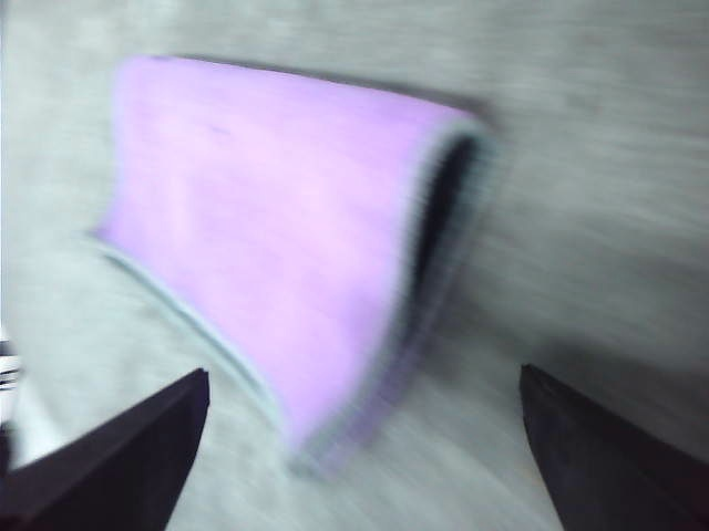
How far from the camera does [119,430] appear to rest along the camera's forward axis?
0.091 meters

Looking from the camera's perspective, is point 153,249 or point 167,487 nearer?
point 167,487

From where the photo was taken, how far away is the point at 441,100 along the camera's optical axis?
0.156m

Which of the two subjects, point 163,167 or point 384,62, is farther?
point 163,167

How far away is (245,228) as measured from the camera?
205 millimetres

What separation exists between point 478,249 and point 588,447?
0.063 m

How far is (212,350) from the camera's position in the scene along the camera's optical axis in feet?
0.728

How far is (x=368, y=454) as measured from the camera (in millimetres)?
161

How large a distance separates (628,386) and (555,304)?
0.024 meters

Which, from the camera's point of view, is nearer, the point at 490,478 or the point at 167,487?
the point at 167,487

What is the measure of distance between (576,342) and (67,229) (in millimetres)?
392

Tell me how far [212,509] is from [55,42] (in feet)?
1.481

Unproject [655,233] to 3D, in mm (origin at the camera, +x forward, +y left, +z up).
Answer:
(111, -64, 7)

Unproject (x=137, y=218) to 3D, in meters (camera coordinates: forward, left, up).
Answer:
(0.272, 0.122, 0.025)

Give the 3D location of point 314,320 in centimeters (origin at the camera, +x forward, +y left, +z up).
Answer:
(17.0, 1.7, -1.9)

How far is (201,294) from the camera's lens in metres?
0.227

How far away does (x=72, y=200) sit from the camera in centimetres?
38.6

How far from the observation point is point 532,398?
11.4cm

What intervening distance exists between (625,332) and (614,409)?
0.018 meters

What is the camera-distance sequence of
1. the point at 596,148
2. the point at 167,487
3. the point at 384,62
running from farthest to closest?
the point at 384,62 → the point at 596,148 → the point at 167,487

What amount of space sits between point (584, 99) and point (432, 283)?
6.2 centimetres

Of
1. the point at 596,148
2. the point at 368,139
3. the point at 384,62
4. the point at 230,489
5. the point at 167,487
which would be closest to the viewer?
the point at 167,487

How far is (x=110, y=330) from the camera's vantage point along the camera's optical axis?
31.3 centimetres
